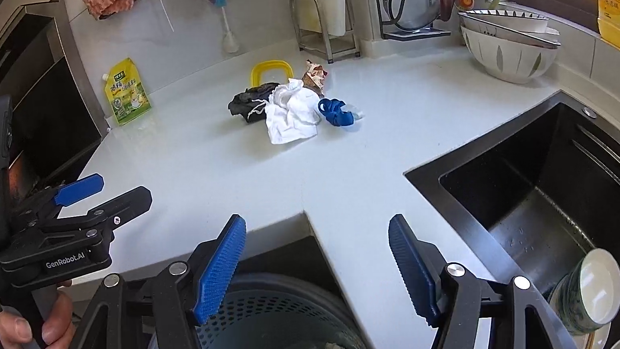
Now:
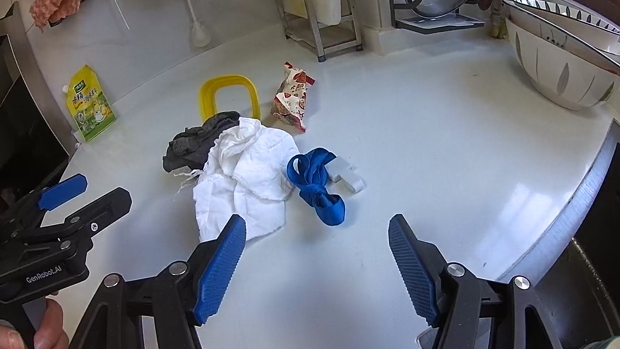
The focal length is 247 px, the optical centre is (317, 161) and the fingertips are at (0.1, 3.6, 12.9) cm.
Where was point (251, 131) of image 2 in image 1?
[296, 85]
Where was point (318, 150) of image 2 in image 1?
[335, 99]
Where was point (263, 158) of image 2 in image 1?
[303, 100]
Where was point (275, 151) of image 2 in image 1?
[309, 99]
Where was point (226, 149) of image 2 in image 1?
[281, 92]
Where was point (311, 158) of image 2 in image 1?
[331, 101]
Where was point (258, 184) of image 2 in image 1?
[301, 112]
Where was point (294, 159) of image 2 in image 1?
[320, 103]
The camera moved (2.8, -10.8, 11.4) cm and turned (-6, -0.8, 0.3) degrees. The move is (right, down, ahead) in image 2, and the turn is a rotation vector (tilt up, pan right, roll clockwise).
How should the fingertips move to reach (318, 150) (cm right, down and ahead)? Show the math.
Same point in image 1: (335, 99)
Lens distortion: small
Corrected for the turn = (335, 99) rotated by (6, 0.8, -0.3) degrees = (339, 70)
Shift in y = 70 - 150 = -80 px
Pixels from centre = 70 - 161 = -91 px
Depth = (focal length · move down - pixels from centre · move ahead) / shift = (247 · (-10.8) - (-91) · 11.4) / (-80) = (-2667.6 - (-1037.4)) / (-80) = -1630.2 / (-80) = 20.4 cm
Right of the camera = (x - centre x) · depth / focal length = (318 - 317) · 20.4 / 247 = 0.1 cm
Down from the camera = (y - centre y) · depth / focal length = (150 - 161) · 20.4 / 247 = -0.9 cm
Offset = (right, down, depth) - fingertips = (0.1, -0.9, 20.4) - (0.1, 3.6, 12.9) = (0.0, -4.5, 7.5) cm
If I closed now, would that point be between the fingertips? no
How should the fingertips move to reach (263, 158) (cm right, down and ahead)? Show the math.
Same point in image 1: (303, 100)
Lens distortion: small
Corrected for the turn = (303, 100) rotated by (6, 0.8, -0.3) degrees = (306, 72)
Shift in y = 72 - 158 = -86 px
Pixels from centre = 72 - 161 = -89 px
Depth = (focal length · move down - pixels from centre · move ahead) / shift = (247 · (-10.8) - (-89) · 11.4) / (-86) = (-2667.6 - (-1014.6)) / (-86) = -1653 / (-86) = 19.2 cm
Right of the camera = (x - centre x) · depth / focal length = (263 - 317) · 19.2 / 247 = -4.2 cm
Down from the camera = (y - centre y) · depth / focal length = (158 - 161) · 19.2 / 247 = -0.2 cm
Offset = (right, down, depth) - fingertips = (-4.2, -0.2, 19.2) - (0.1, 3.6, 12.9) = (-4.3, -3.8, 6.3) cm
If I closed now, would that point be between the fingertips? no
